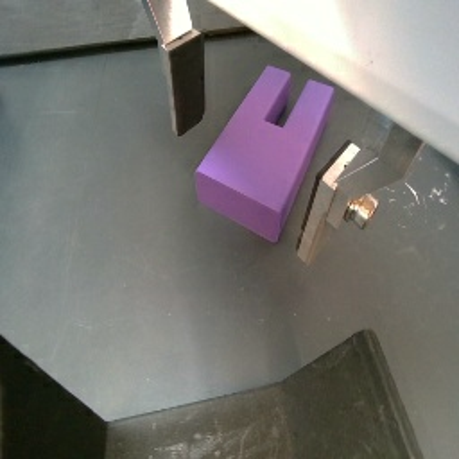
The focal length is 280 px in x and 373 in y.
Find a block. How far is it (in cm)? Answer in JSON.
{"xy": [251, 176], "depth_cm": 15.4}
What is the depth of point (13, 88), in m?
0.24
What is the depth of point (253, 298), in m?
0.14
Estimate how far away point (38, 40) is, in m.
0.26
